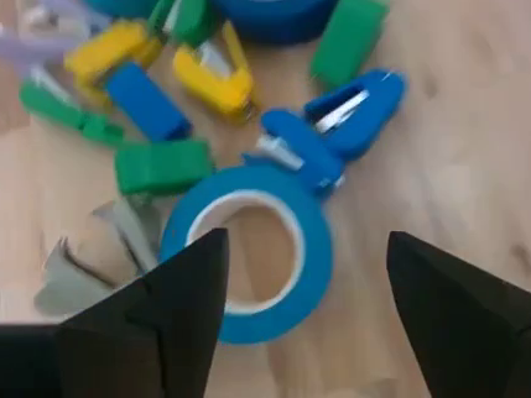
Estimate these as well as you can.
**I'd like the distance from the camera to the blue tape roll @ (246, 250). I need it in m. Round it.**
About 0.16 m

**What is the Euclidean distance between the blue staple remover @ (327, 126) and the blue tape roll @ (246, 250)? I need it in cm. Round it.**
About 6 cm

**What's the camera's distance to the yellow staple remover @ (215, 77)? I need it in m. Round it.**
About 0.16 m

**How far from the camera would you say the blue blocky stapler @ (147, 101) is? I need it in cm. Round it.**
About 17 cm

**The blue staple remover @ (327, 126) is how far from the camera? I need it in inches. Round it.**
About 6 in

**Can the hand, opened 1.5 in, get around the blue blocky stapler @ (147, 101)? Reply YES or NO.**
YES

